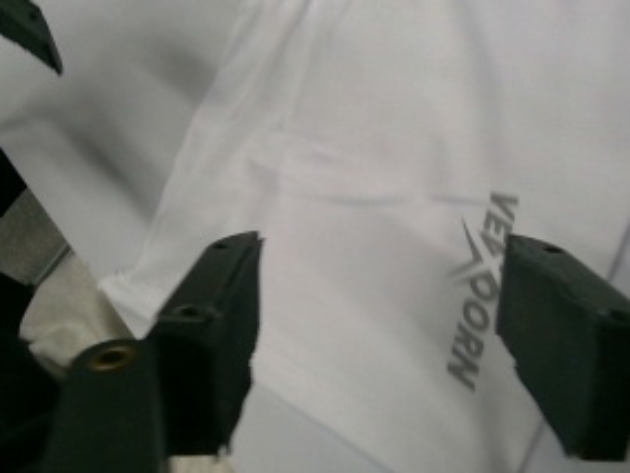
(1) How far away does the point at [52, 152] sit from the point where this was shot?
Solution: about 31.0 cm
(2) What's the depth of the point at [380, 269] in this frame?
Solution: about 17.4 cm
(3) What's the distance from my viewpoint to the point at [282, 260]?
Solution: about 19.7 cm
(4) Compute the depth of the point at [593, 134] in camera coordinates.
Solution: about 15.6 cm
(5) Hey, which is nearer the camera, the point at [329, 154] or the point at [458, 147]?
Solution: the point at [458, 147]
(6) The point at [342, 303] — depth?
Solution: about 17.7 cm
(7) how far away is the point at [52, 152] from the point at [329, 154]
Solution: about 20.4 cm
